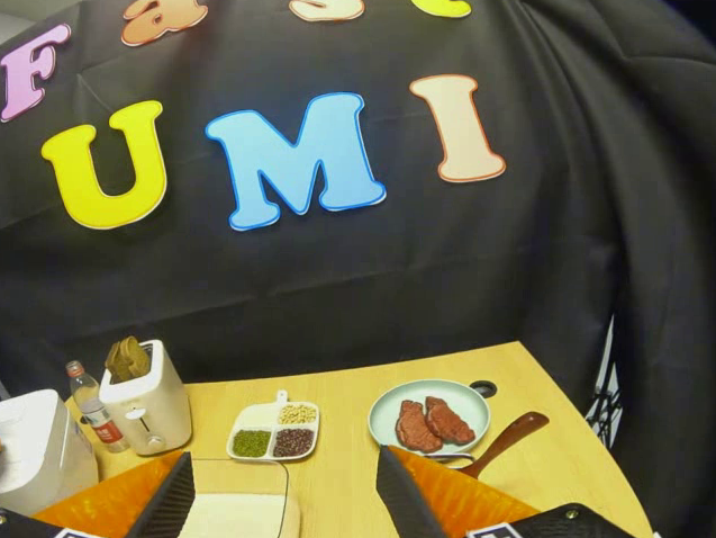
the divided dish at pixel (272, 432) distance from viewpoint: 0.521 m
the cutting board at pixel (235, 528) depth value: 0.321 m
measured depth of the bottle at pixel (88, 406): 0.439 m
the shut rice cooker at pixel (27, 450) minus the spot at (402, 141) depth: -0.472 m
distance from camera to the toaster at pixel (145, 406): 0.445 m
